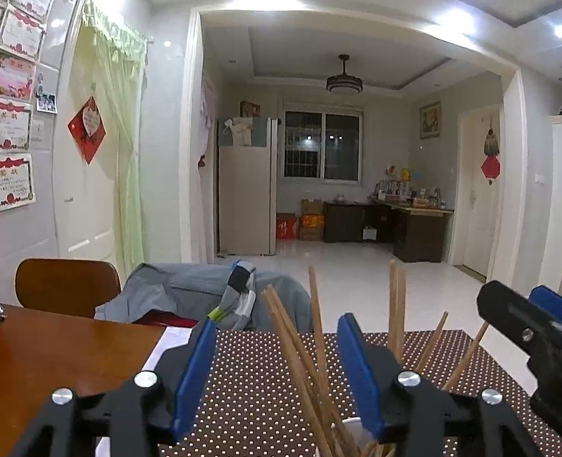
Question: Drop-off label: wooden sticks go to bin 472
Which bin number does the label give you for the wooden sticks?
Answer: The label says the wooden sticks go to bin 472.

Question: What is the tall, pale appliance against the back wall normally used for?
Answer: Keeping food cold

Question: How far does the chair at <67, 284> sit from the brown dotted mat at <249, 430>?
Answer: 0.69 meters

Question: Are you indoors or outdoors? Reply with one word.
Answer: Indoors

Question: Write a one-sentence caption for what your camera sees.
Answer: A gripper hovers over thin wooden sticks standing near a polka-dot table covering, with a bright tiled room behind.

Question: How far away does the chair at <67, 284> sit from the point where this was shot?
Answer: 0.67 meters

